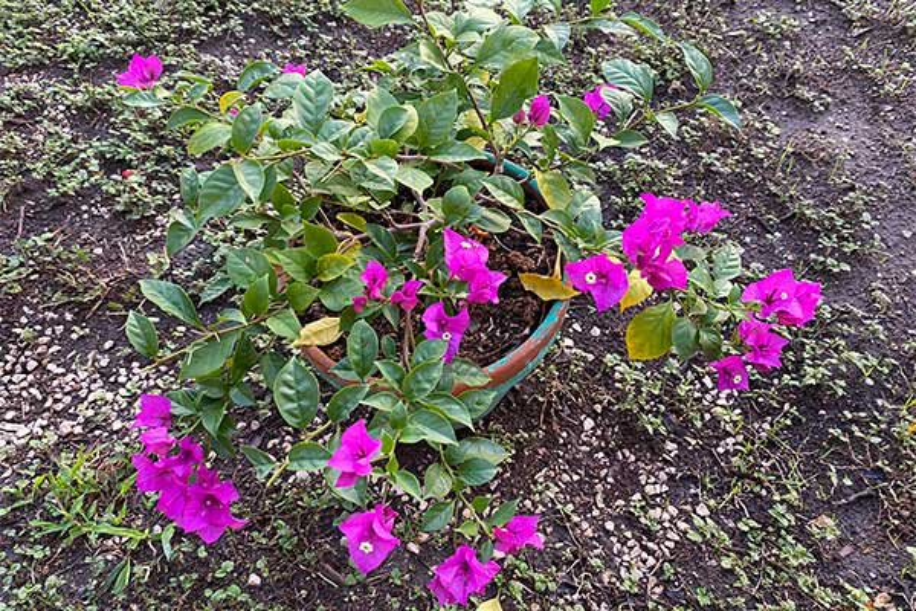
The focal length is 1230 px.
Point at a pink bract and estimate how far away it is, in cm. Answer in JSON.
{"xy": [209, 506], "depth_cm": 116.5}
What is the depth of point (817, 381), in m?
1.584
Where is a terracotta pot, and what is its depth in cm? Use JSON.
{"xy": [501, 367], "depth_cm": 129.4}
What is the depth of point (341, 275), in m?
1.161
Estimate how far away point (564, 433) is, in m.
1.522
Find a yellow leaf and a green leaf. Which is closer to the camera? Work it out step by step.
Yellow leaf: at (547, 287), depth ≈ 128.6 cm
Green leaf: at (296, 394), depth ≈ 112.0 cm
Compare the depths: 112.0 < 128.6
Answer: green leaf
